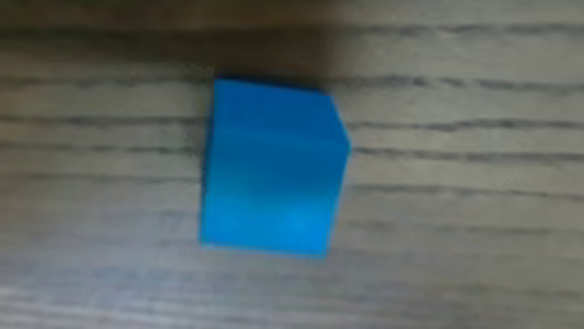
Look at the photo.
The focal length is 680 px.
Prompt: i need the depth for the small blue cube at pixel (273, 196)
(Unit: centimetres) Reply in plain English.
Response: Looks like 14 cm.

Prompt: I'd like the distance from the camera to the spot at pixel (71, 215). (Unit: centimetres) Reply in plain English.
Response: Close to 17 cm.

Prompt: Based on this photo, what's the distance between the small blue cube at pixel (273, 196) and the spot at pixel (183, 121) (centimetres)? Reply in plain English.
Response: I get 3 cm.

Prompt: Between the spot at pixel (292, 244) and the spot at pixel (479, 200), which is at greater depth? Reply in plain English.
Response: Probably the spot at pixel (479, 200).

Prompt: Estimate depth: the spot at pixel (410, 51). (Unit: centimetres) Reply in plain English.
Response: Depth: 16 cm.

